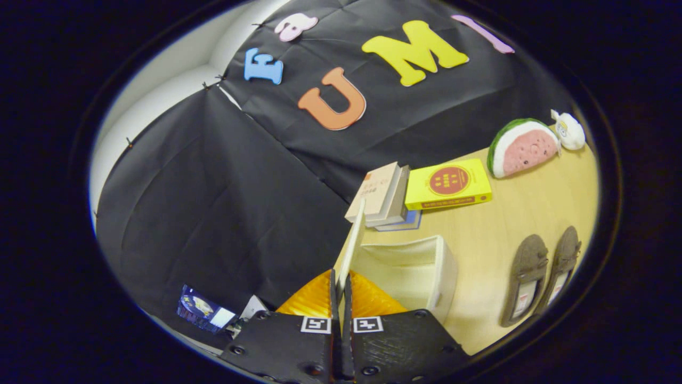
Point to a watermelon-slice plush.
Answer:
(522, 147)

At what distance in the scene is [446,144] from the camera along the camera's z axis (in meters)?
0.656

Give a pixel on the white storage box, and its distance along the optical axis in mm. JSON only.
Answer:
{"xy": [445, 270], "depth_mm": 222}

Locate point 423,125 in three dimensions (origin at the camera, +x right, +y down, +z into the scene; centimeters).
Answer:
(34.2, -35.2, 64.3)

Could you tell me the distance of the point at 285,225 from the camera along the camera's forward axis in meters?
0.969

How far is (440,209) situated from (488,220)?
0.178 meters

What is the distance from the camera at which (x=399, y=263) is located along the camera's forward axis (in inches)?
15.02

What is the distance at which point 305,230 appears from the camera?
1.027m

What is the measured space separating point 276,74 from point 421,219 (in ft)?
3.692

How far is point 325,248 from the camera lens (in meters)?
1.075

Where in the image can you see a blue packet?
(203,310)

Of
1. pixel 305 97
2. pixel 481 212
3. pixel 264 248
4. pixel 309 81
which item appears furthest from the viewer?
pixel 264 248

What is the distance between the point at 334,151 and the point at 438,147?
1.821 feet

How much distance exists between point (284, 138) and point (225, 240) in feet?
2.615

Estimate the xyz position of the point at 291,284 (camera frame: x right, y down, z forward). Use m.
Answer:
(-0.345, 0.641, 0.901)

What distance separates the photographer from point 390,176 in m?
0.622

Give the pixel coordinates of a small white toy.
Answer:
(568,130)

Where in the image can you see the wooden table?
[495, 224]

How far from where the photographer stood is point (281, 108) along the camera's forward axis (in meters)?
0.856

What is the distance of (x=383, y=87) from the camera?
589 mm

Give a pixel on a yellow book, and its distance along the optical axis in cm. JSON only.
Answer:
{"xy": [447, 183], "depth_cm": 46.8}

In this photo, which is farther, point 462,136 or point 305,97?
point 305,97

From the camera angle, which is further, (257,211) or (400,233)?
(257,211)
